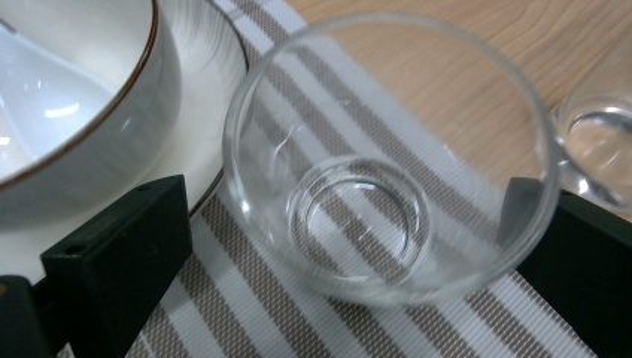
What's the range from the camera to pixel <565, 26>? Round it. Write numbers in words.
Eight inches.
What's the camera depth reading for pixel <614, 81>? Round it. Write numbers in words.
Seven inches.
pixel <185, 66> further than 20 inches from cam
No.
Checking: how far is pixel <303, 284> from my camera right now? Round it. Write numbers in words.
Six inches.
What distance separates pixel <85, 93> from the camera? Round it. Write numbers in words.
Five inches.
